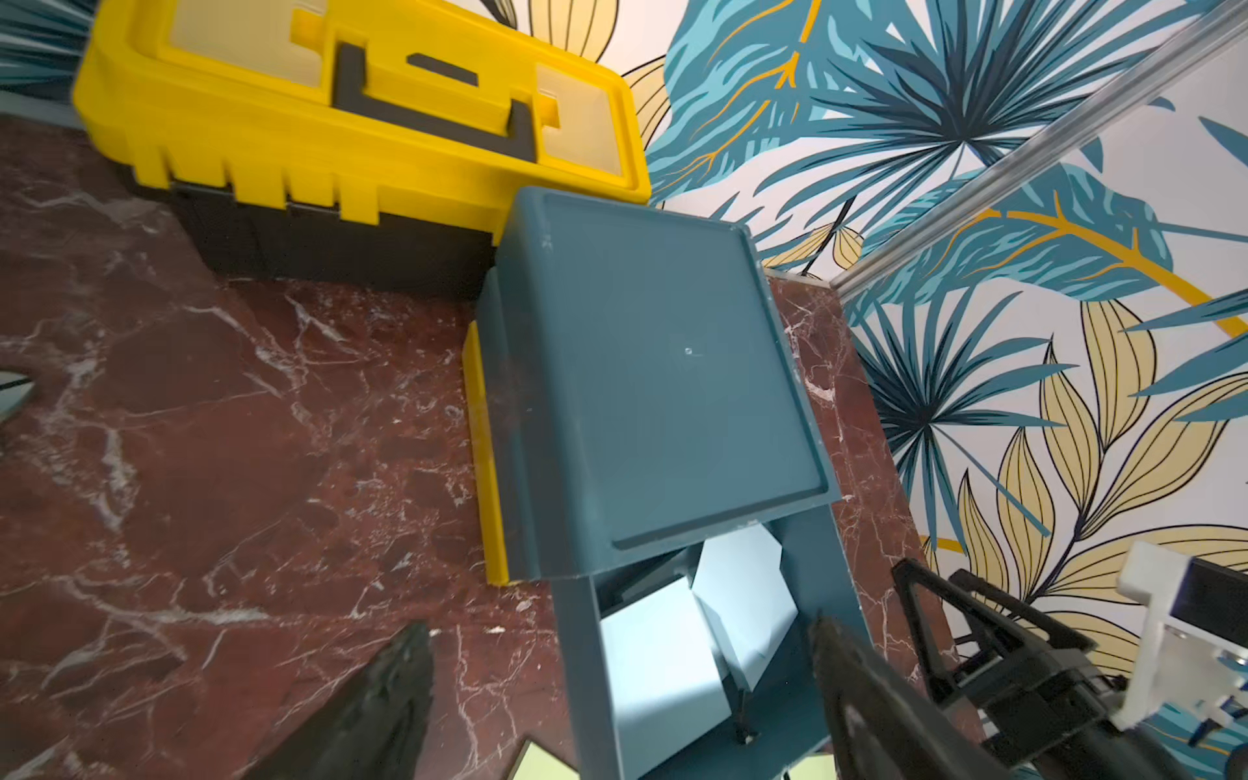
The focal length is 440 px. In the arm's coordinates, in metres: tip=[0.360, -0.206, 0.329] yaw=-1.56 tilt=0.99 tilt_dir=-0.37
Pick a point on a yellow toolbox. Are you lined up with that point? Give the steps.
Yellow toolbox: at (340, 134)
Where the gripper would land if lowered straight down: (430, 607)
Offset right in the image ≈ -0.112 m
Offset up in the image ≈ 0.246 m
Image right, in the arm's axes = (cos(yaw), sin(yaw)) = (cos(-1.56), sin(-1.56)) = (0.011, -1.000)
Image up, in the arm's axes = (-sin(yaw), cos(yaw)) = (1.000, 0.011)
Move = offset right × image right + offset up × image up = -0.112 × (0.011, -1.000) + 0.246 × (1.000, 0.011) = (0.245, 0.115) m
Goal = tip + move = (0.360, -0.206) + (0.245, 0.115) = (0.605, -0.091) m
Length of the move = √(0.245² + 0.115²) = 0.271 m
Lined up (within 0.02 m)? 0.271 ≥ 0.02, so no
